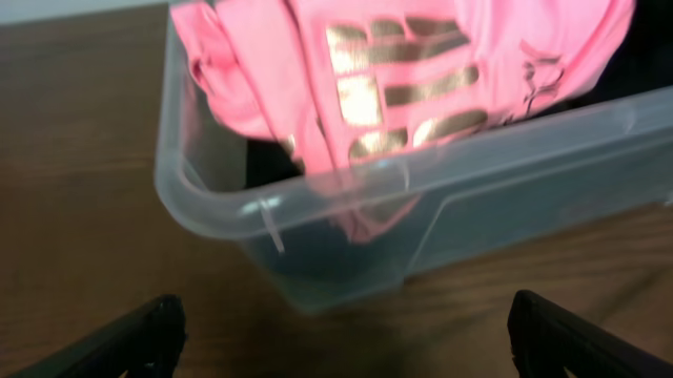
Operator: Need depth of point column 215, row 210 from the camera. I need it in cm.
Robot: 9.7
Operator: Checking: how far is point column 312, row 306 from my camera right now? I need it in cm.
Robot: 21.2
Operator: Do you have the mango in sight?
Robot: nope
